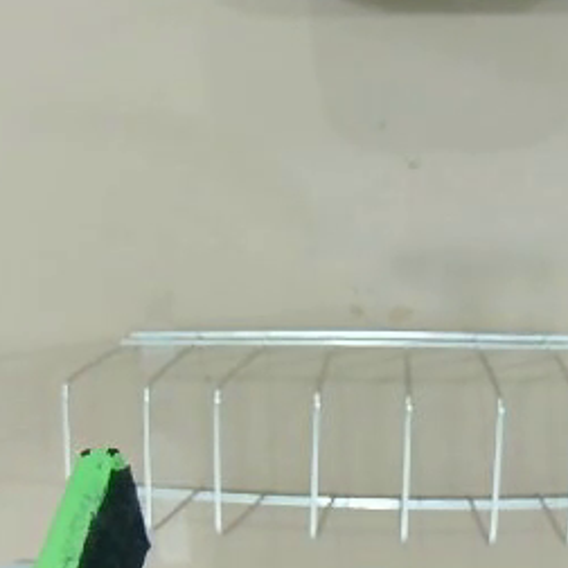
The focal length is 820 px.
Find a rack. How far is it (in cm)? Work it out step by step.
Position in the image: (323, 422)
Endpoints: (402, 540), (406, 332)
Size in the image = sqrt((406 - 402)**2 + (540 - 332)**2) = 208 px
Physical size ~ 11.4 cm
Distance = focal length * physical size / size in the image = 820 * 11.4 / 208 = 44.9 cm
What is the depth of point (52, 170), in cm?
43.6
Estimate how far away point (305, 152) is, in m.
0.430
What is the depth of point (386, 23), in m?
0.428
